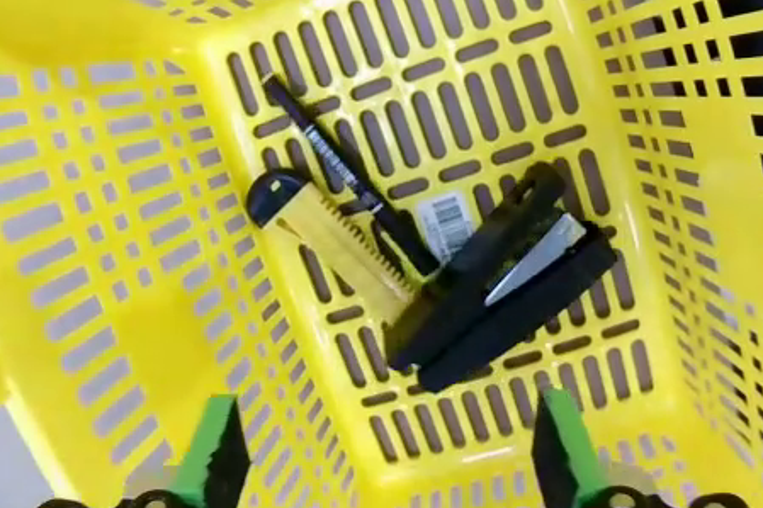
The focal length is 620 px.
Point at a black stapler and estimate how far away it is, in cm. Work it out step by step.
Location: (529, 262)
Opposite edges: (420, 385), (572, 216)
Apparent size = √((572 - 420)² + (385 - 216)²) = 227 px
True size ≈ 11.0 cm
Depth = focal length · true size / apparent size = 620 · 11.0 / 227 = 30.0 cm
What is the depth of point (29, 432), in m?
0.160
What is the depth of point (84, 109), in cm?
21.9
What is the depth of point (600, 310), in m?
0.313
